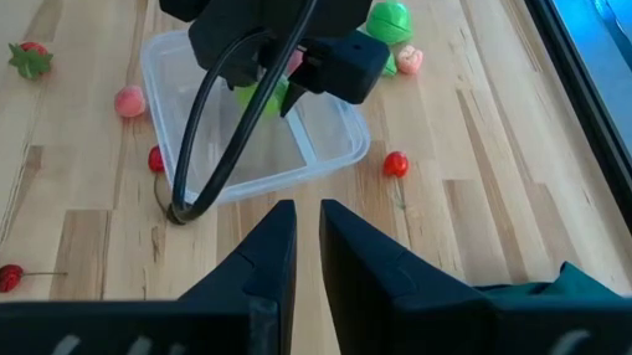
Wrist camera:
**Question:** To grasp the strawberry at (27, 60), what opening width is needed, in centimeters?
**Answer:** In reality, the strawberry at (27, 60) is 4.0 cm wide.

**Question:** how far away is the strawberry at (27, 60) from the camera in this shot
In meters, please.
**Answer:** From where the picture was taken, the strawberry at (27, 60) is about 0.399 m away.

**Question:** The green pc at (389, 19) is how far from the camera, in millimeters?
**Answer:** Seen from the camera, the green pc at (389, 19) lies at a depth of 454 mm.

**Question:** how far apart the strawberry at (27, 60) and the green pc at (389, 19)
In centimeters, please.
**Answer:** The distance from the strawberry at (27, 60) to the green pc at (389, 19) is 38.5 cm.

